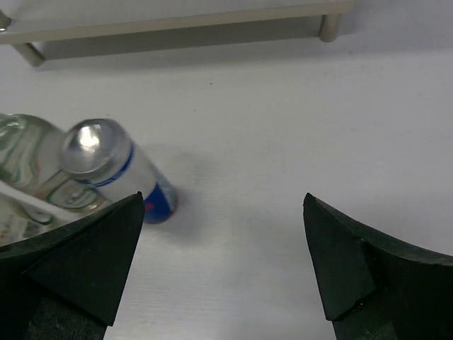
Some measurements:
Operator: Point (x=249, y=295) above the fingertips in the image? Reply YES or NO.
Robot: NO.
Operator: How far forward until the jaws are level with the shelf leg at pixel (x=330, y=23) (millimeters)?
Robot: Roughly 300 millimeters.
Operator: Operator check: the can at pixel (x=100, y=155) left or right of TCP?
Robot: Left.
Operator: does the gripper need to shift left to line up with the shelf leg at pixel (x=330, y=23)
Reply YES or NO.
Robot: NO.
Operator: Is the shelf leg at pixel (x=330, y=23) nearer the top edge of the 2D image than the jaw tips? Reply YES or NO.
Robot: YES.
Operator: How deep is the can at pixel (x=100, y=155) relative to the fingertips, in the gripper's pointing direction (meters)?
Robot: Roughly 0.048 meters.
